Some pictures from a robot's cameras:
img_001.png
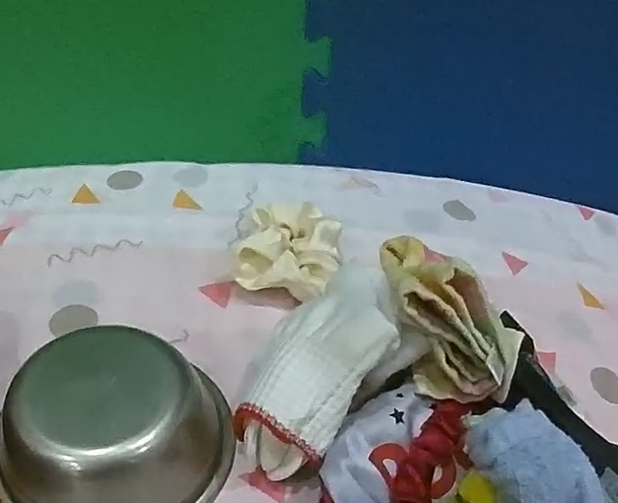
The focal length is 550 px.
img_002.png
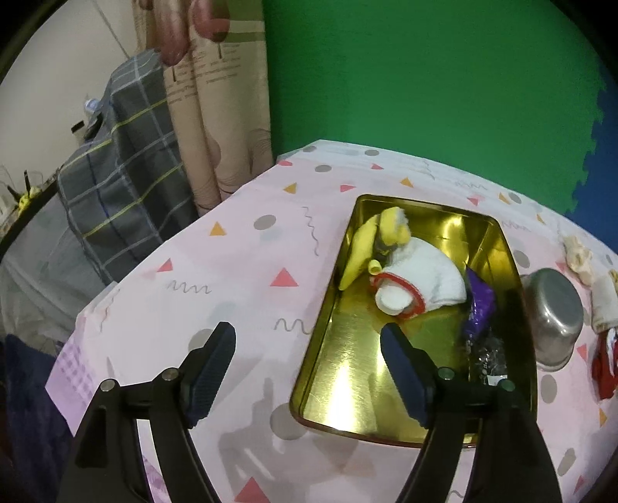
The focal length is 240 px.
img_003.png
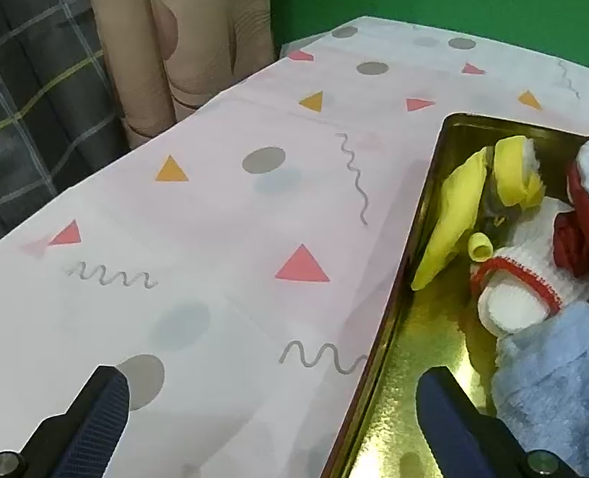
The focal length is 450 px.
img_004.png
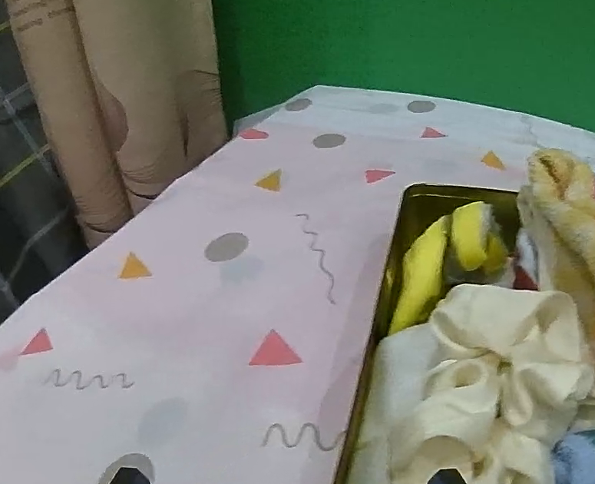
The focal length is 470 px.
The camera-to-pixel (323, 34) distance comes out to 55.9cm.
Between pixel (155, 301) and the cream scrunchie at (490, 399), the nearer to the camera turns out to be the cream scrunchie at (490, 399).
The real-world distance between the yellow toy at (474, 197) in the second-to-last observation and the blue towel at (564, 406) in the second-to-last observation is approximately 9.7cm.
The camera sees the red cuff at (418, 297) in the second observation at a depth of 17.5cm.
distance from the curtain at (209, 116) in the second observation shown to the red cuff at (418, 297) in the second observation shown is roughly 43.6cm
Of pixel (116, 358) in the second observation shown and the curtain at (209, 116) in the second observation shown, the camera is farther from the curtain at (209, 116) in the second observation shown.
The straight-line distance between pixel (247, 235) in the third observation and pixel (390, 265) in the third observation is 8.5cm.
